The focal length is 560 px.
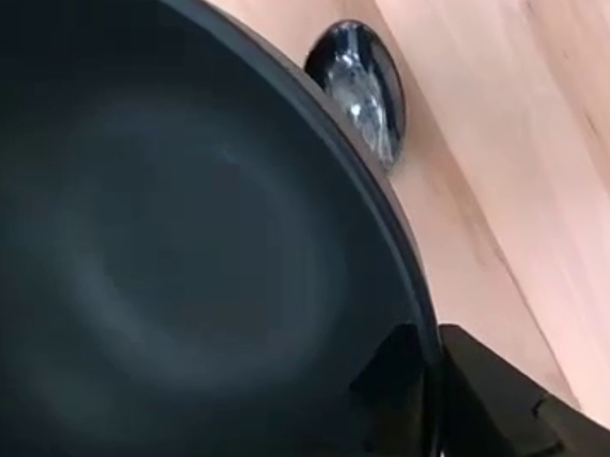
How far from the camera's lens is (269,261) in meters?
0.138

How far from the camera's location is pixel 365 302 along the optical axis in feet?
0.410

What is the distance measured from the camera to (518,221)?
21.7 centimetres

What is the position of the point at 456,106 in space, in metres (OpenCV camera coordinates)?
(0.061, -0.048, 0.218)

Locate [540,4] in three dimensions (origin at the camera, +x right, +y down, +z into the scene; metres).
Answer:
(0.088, -0.084, 0.200)

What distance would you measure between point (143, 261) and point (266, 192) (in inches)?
1.55

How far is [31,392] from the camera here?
0.152 m

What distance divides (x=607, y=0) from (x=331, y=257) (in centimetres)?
15.0

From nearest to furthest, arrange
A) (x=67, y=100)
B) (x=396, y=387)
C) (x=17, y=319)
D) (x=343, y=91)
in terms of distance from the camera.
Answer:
1. (x=396, y=387)
2. (x=67, y=100)
3. (x=17, y=319)
4. (x=343, y=91)

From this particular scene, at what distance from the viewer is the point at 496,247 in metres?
0.222

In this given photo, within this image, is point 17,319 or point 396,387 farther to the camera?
point 17,319

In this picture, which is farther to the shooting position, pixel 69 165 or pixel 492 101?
pixel 492 101

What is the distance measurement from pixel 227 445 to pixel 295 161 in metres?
0.075

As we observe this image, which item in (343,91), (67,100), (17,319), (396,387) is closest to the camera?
(396,387)

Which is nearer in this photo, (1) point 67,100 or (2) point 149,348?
(1) point 67,100

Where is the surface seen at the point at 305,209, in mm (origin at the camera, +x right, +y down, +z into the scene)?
(1, -4, 129)

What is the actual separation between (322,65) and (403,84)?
0.038m

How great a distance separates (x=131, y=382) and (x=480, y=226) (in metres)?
0.144

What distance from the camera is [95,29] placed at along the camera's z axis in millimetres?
116

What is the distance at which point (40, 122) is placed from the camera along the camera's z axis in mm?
135

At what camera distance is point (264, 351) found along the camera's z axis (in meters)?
0.144

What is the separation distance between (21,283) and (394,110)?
133mm

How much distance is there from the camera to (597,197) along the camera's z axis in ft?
0.671
